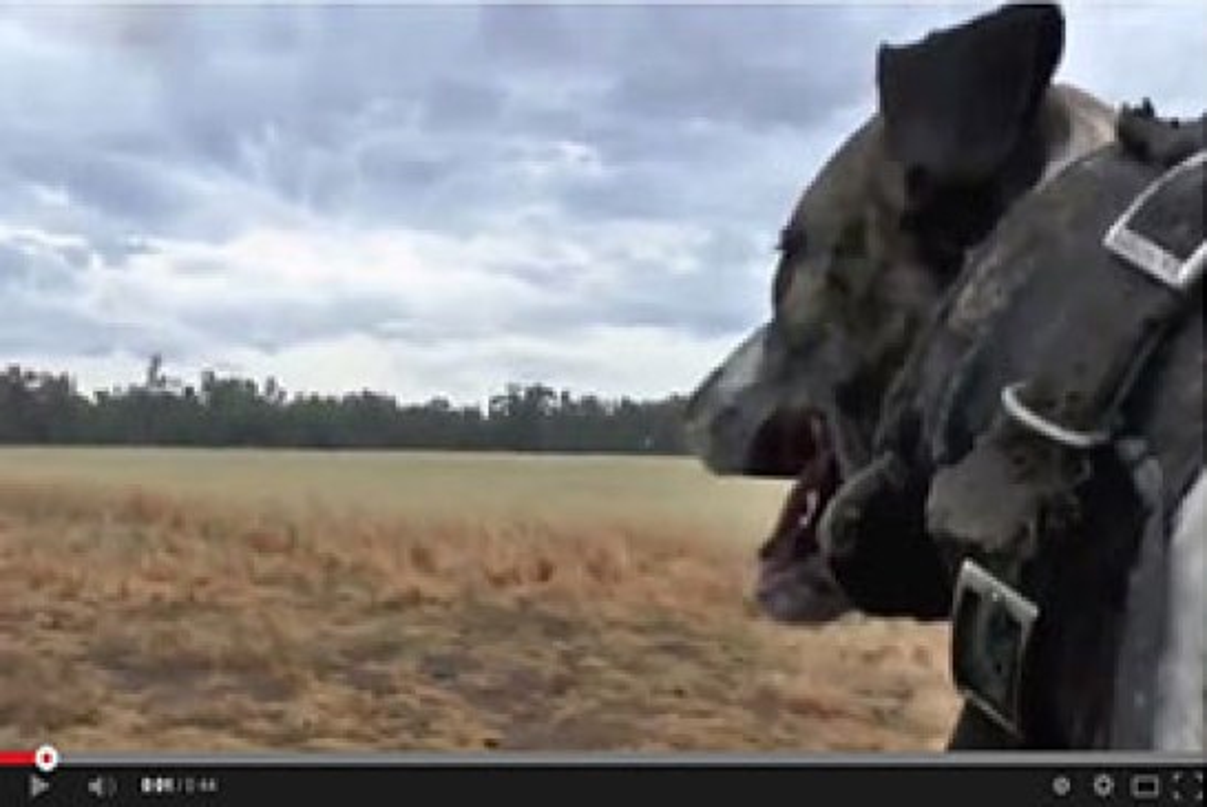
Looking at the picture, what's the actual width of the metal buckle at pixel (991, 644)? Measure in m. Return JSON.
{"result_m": 0.033}

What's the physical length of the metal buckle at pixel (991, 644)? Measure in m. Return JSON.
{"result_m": 0.068}

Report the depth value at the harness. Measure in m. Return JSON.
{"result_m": 1.098}

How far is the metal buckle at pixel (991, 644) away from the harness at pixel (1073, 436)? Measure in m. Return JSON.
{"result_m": 0.113}

